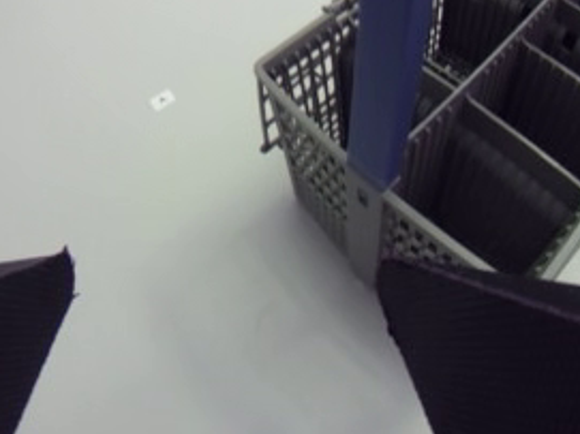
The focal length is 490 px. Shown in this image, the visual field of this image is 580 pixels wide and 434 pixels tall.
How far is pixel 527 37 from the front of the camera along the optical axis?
0.682 ft

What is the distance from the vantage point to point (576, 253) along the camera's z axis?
267mm

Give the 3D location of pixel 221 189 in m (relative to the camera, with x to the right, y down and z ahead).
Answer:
(-0.045, -0.018, 0.318)

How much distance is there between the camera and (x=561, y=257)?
0.498 feet

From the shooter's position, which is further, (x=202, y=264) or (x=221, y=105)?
(x=221, y=105)

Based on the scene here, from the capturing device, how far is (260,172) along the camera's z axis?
12.65 inches

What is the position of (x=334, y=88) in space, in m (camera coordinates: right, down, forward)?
(0.025, -0.068, 0.252)

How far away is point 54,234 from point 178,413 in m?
0.16

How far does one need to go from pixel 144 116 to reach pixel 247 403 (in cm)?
22.5

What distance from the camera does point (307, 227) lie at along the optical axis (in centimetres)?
29.9

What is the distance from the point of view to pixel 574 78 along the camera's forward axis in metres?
0.19

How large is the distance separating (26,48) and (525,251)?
1.544 feet

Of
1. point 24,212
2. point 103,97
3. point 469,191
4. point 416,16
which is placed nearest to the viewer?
point 416,16

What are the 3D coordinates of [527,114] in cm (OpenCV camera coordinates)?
(12.6, -4.9, 23.0)

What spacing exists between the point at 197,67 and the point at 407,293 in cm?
31.9

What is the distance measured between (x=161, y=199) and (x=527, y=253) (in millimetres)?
230

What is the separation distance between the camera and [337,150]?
18.6 cm

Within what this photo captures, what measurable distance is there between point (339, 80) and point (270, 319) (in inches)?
5.47

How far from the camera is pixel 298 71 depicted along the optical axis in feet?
0.73

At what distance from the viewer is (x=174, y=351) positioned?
272 millimetres

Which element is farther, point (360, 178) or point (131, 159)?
point (131, 159)

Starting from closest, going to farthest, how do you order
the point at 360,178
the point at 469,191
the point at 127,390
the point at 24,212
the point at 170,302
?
the point at 360,178
the point at 469,191
the point at 127,390
the point at 170,302
the point at 24,212

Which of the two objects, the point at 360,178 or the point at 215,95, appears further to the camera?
the point at 215,95
